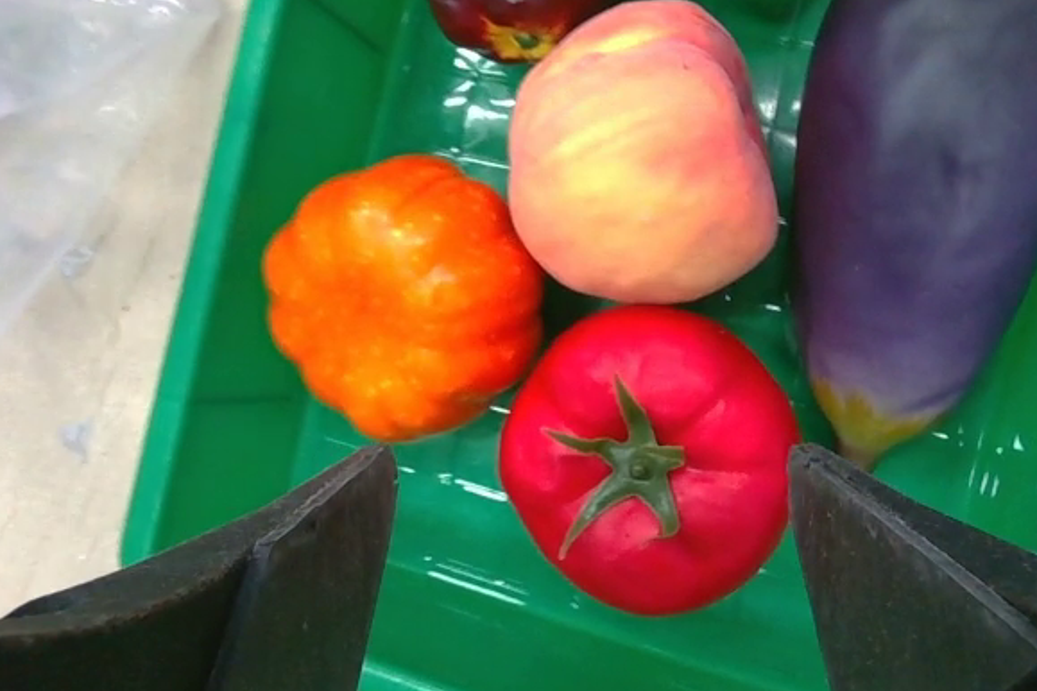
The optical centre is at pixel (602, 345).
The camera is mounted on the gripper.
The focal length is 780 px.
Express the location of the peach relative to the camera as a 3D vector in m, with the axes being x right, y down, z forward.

(0.009, -0.034, 0.181)

